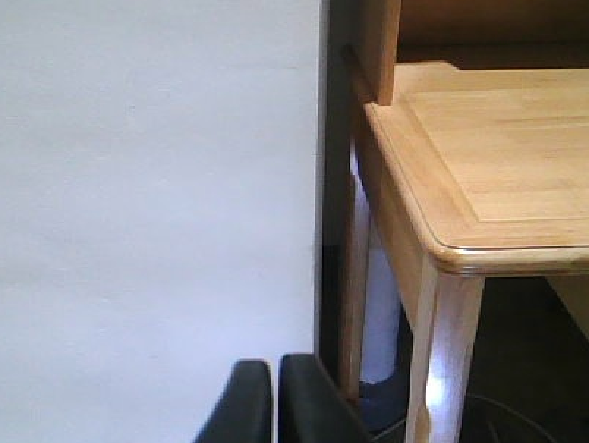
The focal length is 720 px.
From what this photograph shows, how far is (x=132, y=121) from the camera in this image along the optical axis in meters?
0.783

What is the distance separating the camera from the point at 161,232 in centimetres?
85.4

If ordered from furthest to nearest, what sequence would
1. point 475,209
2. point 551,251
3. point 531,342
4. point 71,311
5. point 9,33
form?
point 531,342, point 71,311, point 9,33, point 475,209, point 551,251

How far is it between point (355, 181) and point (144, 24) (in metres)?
0.389

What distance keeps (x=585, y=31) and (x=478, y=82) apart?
24.2 centimetres

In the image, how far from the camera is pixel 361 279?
3.740ft

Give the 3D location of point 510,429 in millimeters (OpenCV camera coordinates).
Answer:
(410, 395, 1401)

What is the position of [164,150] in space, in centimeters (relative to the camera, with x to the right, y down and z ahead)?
(-14.3, -7.9, 80.3)

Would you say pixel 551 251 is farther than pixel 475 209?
No

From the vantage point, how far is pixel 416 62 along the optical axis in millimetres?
933

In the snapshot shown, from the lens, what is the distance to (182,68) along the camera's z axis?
75.8 centimetres

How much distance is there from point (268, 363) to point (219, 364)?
0.066m

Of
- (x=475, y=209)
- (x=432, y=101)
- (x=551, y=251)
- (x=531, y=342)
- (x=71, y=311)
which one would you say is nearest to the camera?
(x=551, y=251)

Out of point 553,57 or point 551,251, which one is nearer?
point 551,251

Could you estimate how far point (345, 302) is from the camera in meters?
1.177

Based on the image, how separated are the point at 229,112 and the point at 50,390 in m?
0.463

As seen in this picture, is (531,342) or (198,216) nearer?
(198,216)

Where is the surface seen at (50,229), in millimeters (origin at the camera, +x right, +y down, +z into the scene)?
(-284, 10, 842)

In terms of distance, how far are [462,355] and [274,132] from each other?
32.4cm

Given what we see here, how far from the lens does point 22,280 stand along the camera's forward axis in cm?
87.3

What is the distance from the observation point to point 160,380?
96.7 cm

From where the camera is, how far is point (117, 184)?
0.819 m

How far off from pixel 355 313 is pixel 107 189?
0.509 m
